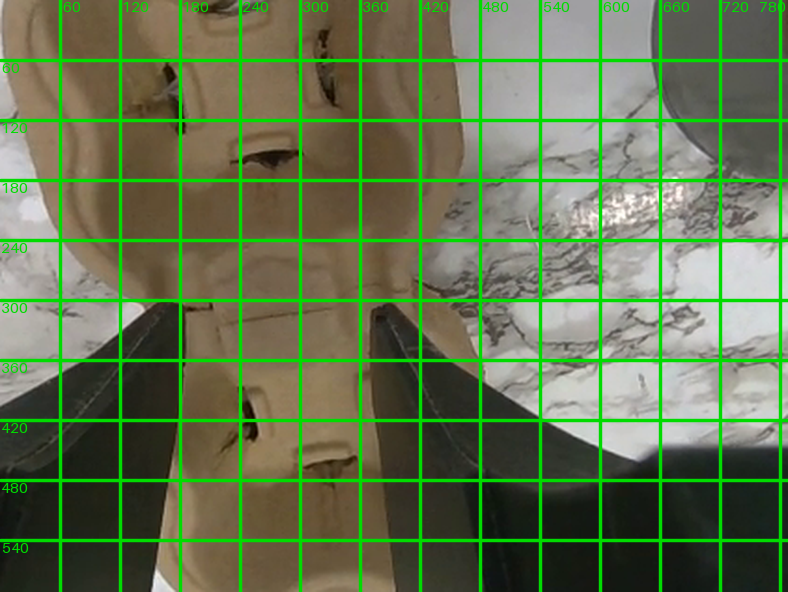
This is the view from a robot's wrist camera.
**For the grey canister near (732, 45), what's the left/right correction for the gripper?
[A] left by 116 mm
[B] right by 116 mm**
[B]

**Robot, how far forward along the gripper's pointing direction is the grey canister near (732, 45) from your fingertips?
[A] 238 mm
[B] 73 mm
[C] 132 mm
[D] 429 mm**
[B]

